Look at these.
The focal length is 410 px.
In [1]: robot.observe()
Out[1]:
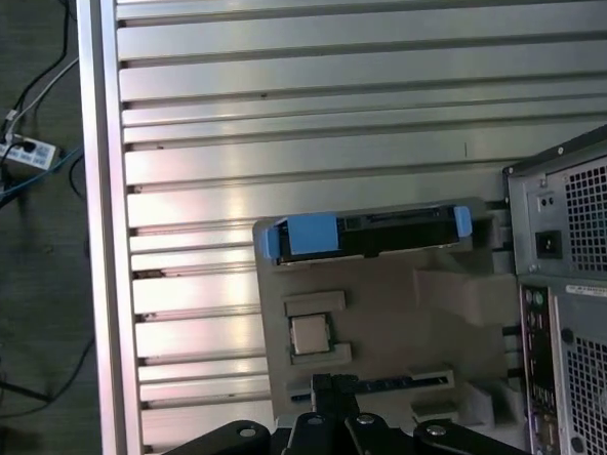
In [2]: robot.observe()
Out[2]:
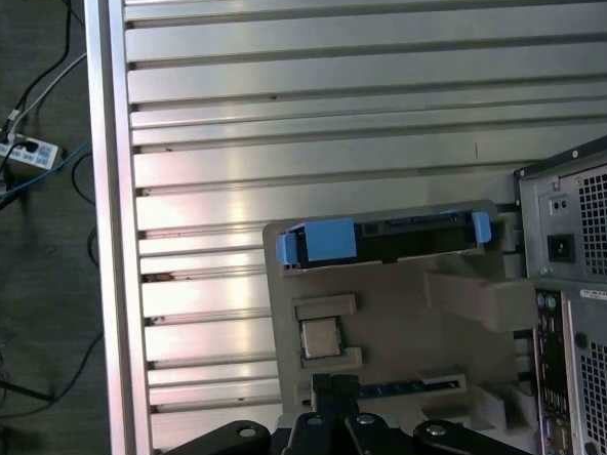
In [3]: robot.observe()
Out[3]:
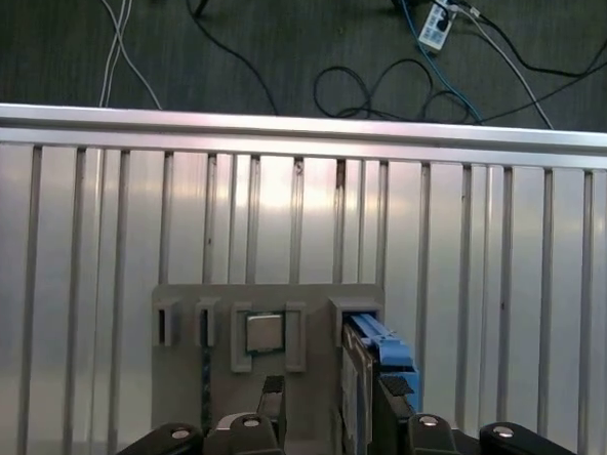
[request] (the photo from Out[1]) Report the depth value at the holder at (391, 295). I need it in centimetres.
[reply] 36.9
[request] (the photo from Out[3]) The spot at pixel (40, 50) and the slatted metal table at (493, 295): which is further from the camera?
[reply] spot at pixel (40, 50)
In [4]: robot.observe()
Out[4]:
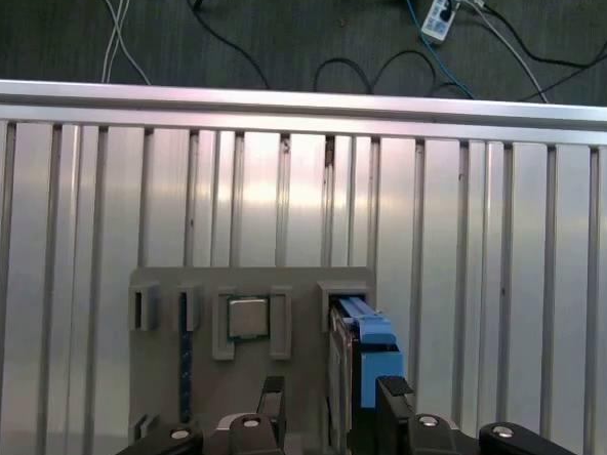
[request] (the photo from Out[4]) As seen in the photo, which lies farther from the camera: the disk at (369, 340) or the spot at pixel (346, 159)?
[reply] spot at pixel (346, 159)
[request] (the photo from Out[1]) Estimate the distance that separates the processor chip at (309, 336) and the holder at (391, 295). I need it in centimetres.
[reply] 8.3
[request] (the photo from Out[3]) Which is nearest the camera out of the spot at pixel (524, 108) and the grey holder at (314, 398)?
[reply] grey holder at (314, 398)
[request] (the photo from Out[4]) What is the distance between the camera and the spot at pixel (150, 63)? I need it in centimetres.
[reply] 122.4
